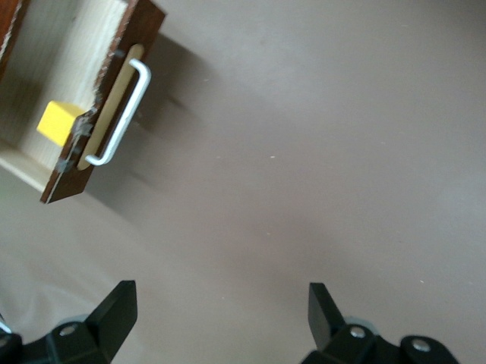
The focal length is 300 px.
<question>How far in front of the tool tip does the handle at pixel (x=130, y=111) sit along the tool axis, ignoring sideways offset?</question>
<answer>Looking down the gripper's axis, the fingertips are behind the handle at pixel (x=130, y=111) by 279 millimetres.</answer>
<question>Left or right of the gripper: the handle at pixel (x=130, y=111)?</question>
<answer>Relative to the end effector, the handle at pixel (x=130, y=111) falls on the left.</answer>
